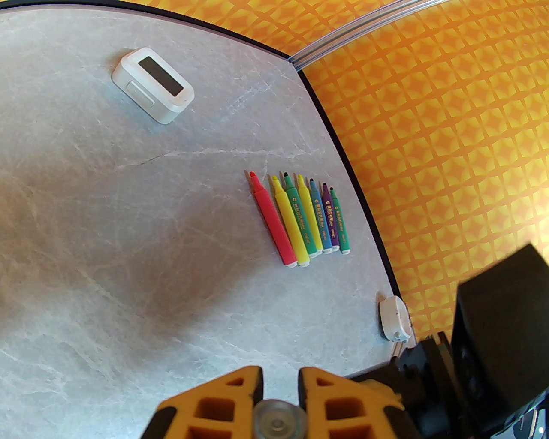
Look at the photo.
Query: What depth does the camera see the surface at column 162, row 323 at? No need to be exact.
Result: 20 centimetres
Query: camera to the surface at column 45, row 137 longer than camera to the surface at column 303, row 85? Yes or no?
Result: no
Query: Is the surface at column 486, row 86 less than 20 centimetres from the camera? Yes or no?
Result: no
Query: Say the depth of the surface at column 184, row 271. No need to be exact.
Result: 23 centimetres
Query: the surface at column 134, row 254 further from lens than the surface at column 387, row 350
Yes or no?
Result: no
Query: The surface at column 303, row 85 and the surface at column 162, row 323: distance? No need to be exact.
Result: 60 centimetres
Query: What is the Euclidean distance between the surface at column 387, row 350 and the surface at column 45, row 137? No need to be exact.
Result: 64 centimetres
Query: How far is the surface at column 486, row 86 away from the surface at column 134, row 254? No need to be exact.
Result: 75 centimetres
